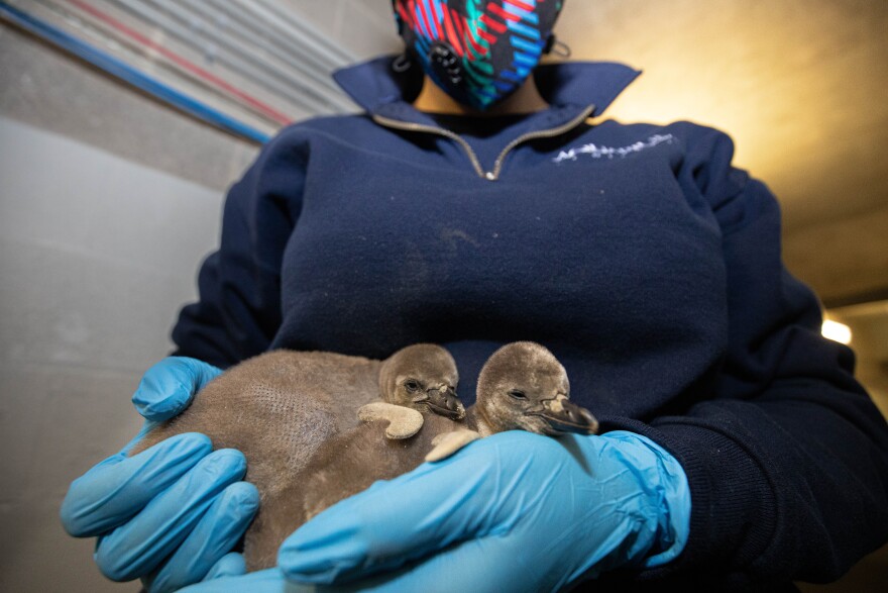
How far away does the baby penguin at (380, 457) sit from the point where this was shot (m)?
It's roughly 0.268 m from the lens.
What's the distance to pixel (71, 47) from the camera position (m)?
Close to 0.499 m.
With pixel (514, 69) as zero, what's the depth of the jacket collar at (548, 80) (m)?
The jacket collar at (548, 80) is 0.089 m farther back.
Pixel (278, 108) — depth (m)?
0.711 m from the camera.
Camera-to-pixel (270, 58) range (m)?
Approximately 0.694 m.
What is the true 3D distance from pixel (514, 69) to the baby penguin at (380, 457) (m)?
Approximately 0.326 m.
